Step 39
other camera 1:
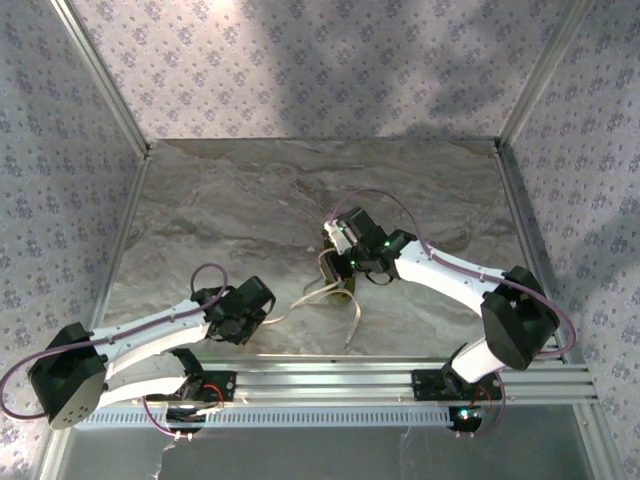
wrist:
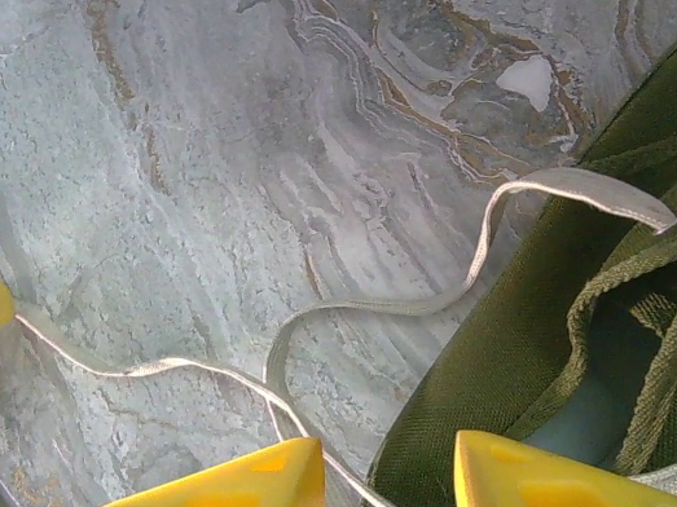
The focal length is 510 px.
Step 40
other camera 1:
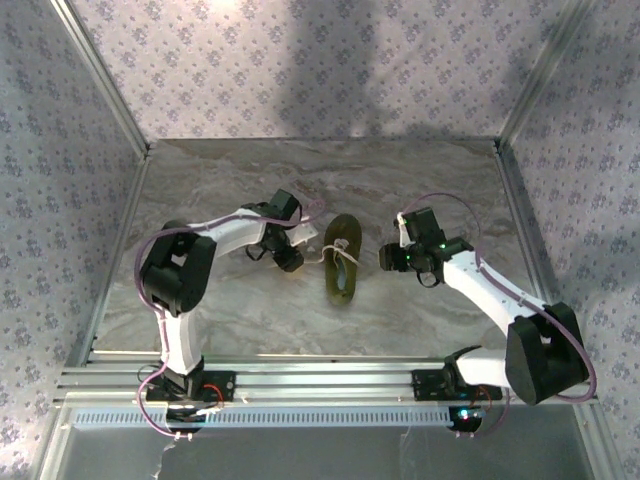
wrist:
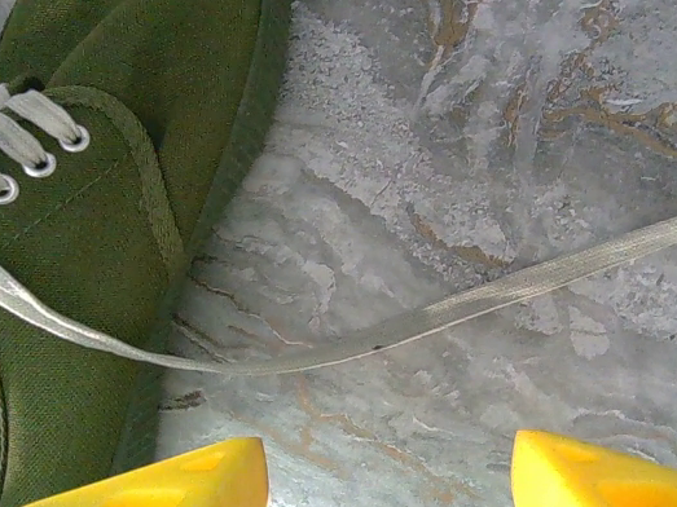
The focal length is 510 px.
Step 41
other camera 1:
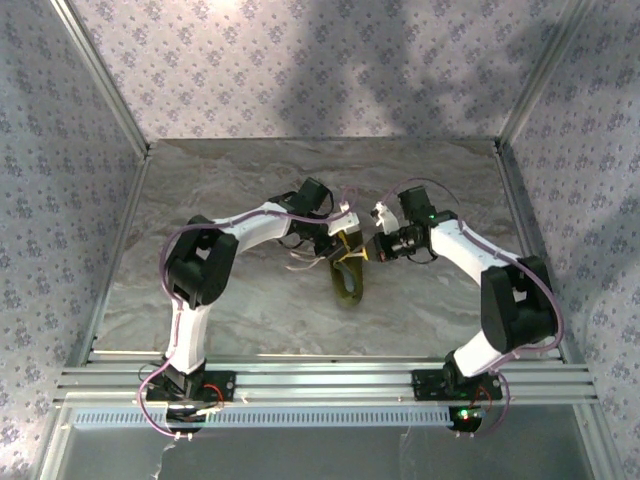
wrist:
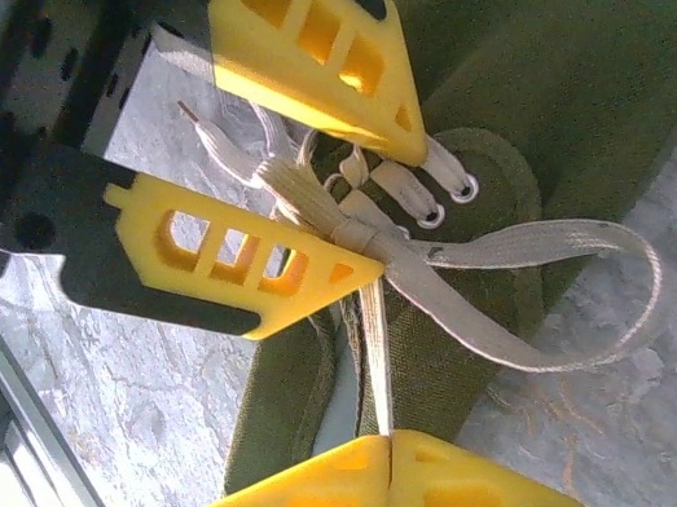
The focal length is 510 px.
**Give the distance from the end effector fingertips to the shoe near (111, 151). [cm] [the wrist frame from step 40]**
12.0

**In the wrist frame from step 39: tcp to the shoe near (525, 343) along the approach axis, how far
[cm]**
4.9

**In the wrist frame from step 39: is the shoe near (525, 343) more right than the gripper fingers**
Yes.

